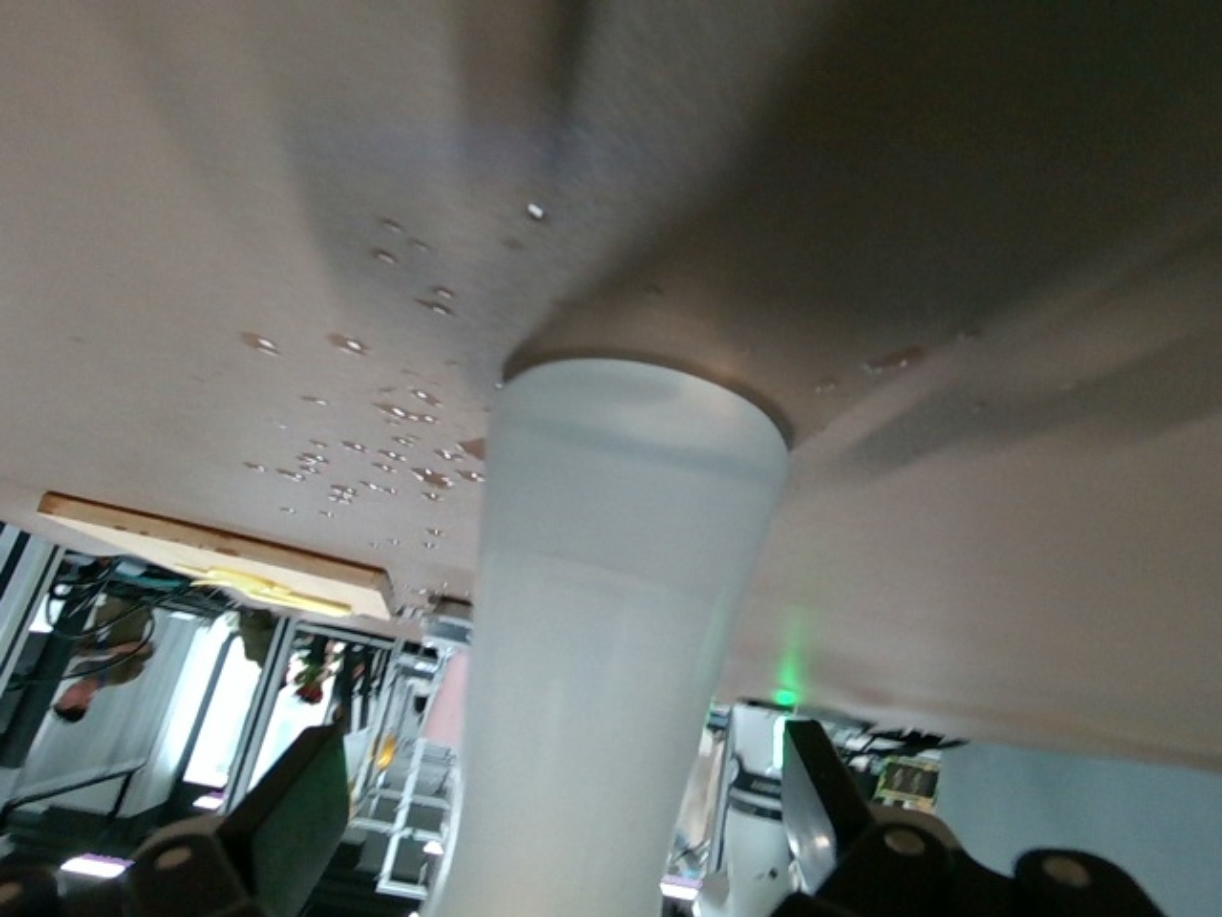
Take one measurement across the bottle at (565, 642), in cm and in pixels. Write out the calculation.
Real size ~ 5.3 cm
Opposite edges: (474, 631), (720, 663)
Size in pixels = sqrt((720 - 474)**2 + (663 - 631)**2) = 248 px
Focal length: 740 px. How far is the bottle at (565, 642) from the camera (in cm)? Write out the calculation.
Depth = focal length * real size / size in pixels = 740 * 5.3 / 248 = 15.8 cm
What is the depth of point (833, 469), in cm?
18.4
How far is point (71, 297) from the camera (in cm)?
17.6
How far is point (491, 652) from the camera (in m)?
0.155
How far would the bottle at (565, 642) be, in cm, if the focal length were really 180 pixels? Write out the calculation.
Depth = focal length * real size / size in pixels = 180 * 5.3 / 248 = 3.8 cm
